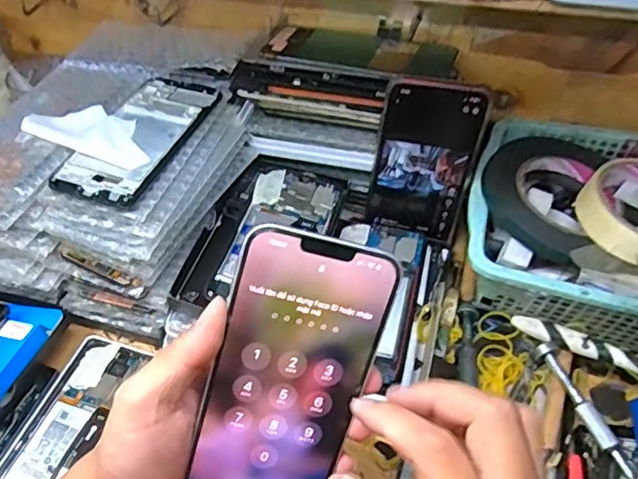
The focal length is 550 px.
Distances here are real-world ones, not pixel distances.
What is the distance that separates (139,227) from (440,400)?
229 millimetres

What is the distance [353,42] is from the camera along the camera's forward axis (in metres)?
0.514

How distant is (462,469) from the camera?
231mm

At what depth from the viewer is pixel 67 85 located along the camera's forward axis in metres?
0.477

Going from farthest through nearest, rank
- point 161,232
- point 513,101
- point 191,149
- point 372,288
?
point 513,101 > point 191,149 > point 161,232 > point 372,288

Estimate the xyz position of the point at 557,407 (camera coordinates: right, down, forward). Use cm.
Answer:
(16.3, 11.9, 40.8)

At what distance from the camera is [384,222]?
0.509 meters

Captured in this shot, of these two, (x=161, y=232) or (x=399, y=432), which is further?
(x=161, y=232)

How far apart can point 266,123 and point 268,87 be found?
1.26 inches

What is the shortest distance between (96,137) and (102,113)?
1.35 inches

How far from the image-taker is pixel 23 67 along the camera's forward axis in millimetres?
589

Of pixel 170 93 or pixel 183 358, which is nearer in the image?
pixel 183 358

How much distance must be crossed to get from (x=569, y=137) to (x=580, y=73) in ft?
0.173

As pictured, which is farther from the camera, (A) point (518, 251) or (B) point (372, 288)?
(A) point (518, 251)

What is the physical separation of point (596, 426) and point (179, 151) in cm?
34.5

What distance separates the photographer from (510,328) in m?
0.455

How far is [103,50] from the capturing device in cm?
51.9

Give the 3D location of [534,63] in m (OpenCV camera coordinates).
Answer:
(0.169, -0.139, 0.505)

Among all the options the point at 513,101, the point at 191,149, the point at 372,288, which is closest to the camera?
the point at 372,288

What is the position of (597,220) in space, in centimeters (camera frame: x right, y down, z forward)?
(19.7, -1.1, 44.5)

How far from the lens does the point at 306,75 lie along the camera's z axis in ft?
1.557

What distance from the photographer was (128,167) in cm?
40.0

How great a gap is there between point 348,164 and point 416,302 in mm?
140
